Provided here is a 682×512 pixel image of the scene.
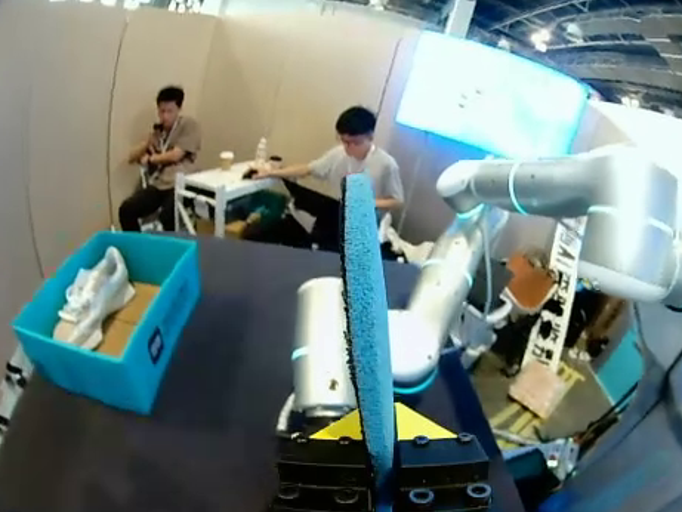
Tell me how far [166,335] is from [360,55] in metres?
2.065

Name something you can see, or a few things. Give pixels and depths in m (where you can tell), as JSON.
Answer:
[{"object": "pale sneaker", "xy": [90, 295]}, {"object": "desk", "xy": [196, 440], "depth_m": 0.402}, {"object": "teal shoebox", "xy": [120, 345]}, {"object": "blue insole", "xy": [364, 295]}]

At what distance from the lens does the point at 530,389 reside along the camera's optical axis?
153.9cm

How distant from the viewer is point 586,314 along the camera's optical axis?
1.904 meters

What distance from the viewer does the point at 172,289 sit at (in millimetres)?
545

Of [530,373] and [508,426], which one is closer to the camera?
[508,426]

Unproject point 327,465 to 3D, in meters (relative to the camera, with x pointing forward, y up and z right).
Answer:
(0.070, -0.055, -0.005)

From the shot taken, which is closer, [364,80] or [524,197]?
[524,197]

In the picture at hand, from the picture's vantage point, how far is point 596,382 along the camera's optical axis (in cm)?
169.3

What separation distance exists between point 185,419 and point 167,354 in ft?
0.472

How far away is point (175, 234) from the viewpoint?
0.965 meters

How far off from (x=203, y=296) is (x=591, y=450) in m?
1.118

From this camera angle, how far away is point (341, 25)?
1.776m

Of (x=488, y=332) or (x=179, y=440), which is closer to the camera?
(x=179, y=440)

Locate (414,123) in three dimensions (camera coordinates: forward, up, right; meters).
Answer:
(1.759, 0.819, 0.426)

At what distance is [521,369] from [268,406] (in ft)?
6.120

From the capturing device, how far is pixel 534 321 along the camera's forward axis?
1824 mm

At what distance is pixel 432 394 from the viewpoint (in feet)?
1.883
